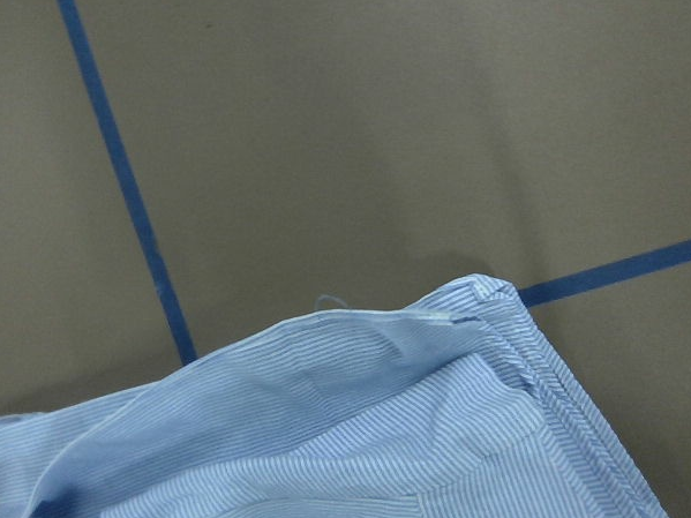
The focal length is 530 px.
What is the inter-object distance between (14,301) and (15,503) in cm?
11.8

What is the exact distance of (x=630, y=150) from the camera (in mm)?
245

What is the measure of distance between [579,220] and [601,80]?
0.215 feet

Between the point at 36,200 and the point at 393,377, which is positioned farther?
the point at 36,200

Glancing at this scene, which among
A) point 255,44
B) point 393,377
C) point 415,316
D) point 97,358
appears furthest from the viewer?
point 97,358

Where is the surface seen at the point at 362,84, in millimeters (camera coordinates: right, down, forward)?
(9, -88, 269)

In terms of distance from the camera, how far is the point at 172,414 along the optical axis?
0.895ft

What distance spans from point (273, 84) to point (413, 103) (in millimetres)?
73

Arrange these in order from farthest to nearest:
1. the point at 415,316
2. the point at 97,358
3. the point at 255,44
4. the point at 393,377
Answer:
1. the point at 97,358
2. the point at 255,44
3. the point at 393,377
4. the point at 415,316

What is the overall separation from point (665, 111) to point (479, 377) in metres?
0.148

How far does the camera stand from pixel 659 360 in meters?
0.248

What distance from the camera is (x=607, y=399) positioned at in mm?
254

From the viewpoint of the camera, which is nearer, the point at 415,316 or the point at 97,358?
the point at 415,316

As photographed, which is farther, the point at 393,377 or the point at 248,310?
the point at 248,310

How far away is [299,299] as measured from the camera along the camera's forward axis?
280 millimetres

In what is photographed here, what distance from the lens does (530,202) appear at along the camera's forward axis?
0.838 feet

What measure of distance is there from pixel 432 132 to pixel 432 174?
21mm

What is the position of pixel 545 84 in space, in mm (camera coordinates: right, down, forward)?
(94, -82, 252)

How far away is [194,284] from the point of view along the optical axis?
290 mm

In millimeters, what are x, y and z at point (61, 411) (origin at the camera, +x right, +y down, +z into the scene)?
(-156, 84, 293)

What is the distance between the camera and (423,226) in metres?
0.266

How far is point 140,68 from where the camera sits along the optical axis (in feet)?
0.949

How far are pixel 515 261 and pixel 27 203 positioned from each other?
271mm
